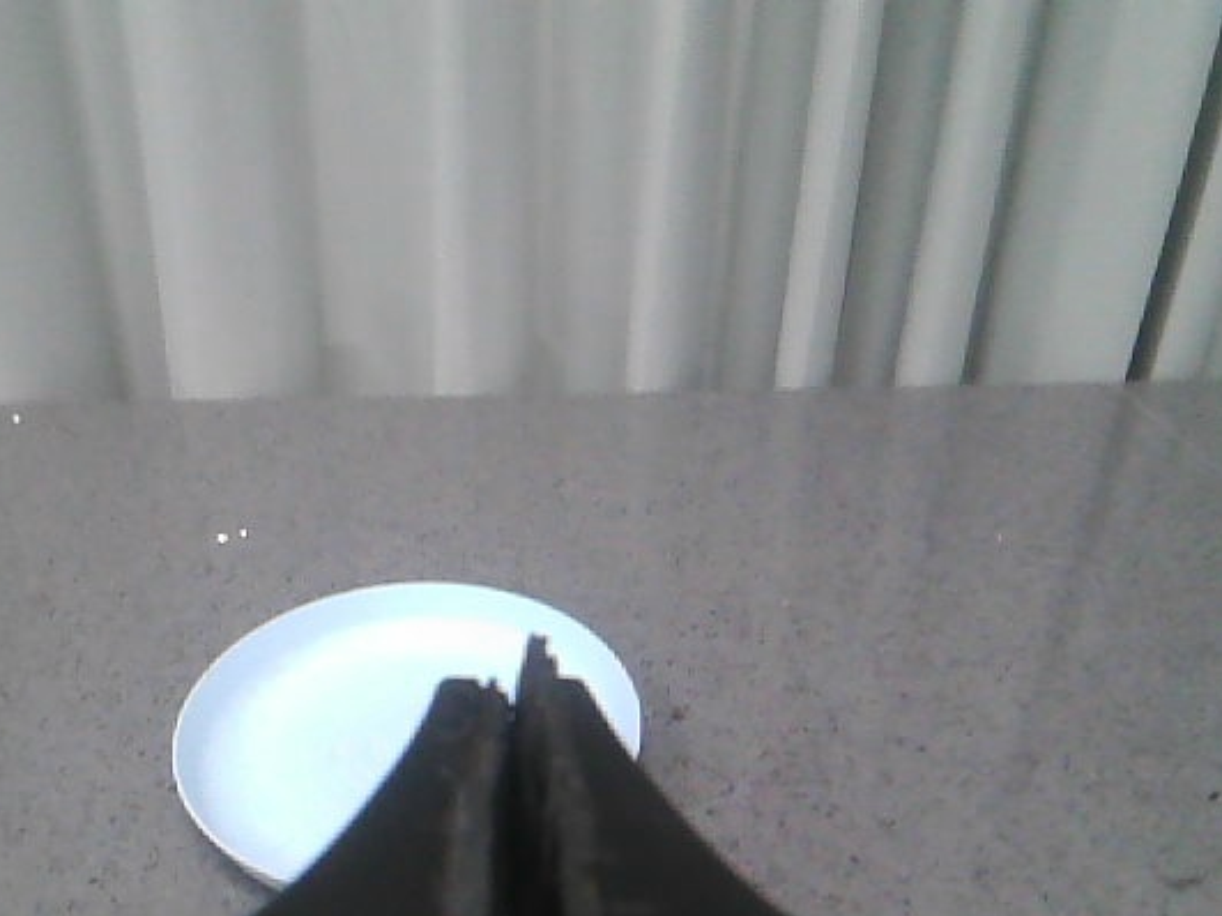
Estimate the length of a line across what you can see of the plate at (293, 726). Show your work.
True span: about 18.3 cm
Edges: (179, 786), (595, 633)
Apparent span = sqrt((595 - 179)^2 + (786 - 633)^2) = 443 px
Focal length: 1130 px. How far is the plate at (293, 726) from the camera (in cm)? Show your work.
Depth = focal length * true span / apparent span = 1130 * 18.3 / 443 = 46.7 cm
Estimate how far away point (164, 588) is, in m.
0.568
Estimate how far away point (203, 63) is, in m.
0.660
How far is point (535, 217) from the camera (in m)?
0.730
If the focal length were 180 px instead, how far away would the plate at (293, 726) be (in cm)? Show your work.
Depth = focal length * true span / apparent span = 180 * 18.3 / 443 = 7.4 cm
